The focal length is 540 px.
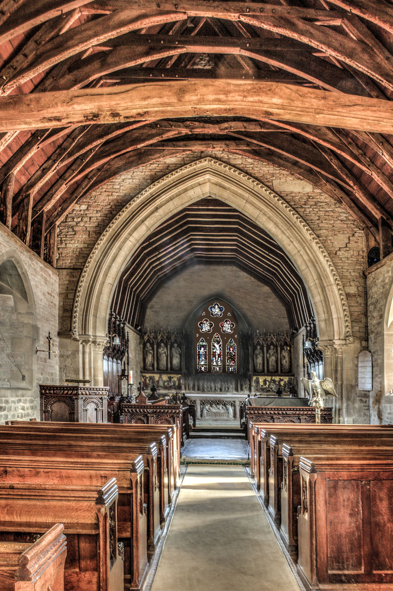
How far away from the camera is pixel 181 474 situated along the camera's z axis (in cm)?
736

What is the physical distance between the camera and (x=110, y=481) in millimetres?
2615

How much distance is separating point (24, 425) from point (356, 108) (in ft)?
16.9

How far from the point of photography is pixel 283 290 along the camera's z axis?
635 inches

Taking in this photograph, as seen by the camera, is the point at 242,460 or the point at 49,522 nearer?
the point at 49,522

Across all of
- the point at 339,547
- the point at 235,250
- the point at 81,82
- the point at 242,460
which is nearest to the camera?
the point at 339,547

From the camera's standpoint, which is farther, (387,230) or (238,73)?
(387,230)

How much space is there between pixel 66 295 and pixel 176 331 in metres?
7.59

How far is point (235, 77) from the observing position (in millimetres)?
7500

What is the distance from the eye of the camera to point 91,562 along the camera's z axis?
234 centimetres

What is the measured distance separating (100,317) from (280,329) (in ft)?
27.5

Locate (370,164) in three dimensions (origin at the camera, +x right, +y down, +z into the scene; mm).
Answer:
(2795, -2103, 8695)

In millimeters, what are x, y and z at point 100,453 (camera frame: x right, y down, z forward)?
(-731, 1198, 4102)

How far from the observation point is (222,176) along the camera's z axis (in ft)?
37.2

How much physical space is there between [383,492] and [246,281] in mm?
14837

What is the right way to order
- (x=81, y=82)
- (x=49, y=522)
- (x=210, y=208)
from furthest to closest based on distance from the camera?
(x=210, y=208), (x=81, y=82), (x=49, y=522)

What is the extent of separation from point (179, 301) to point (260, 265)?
3.43 m

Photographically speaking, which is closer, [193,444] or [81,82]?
[81,82]

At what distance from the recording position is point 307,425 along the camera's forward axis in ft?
23.3

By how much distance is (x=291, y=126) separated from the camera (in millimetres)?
9172

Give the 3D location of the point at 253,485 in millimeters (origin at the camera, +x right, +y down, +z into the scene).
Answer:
(687, 2273, 6461)

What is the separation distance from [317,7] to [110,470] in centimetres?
588

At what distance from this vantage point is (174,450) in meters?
6.51
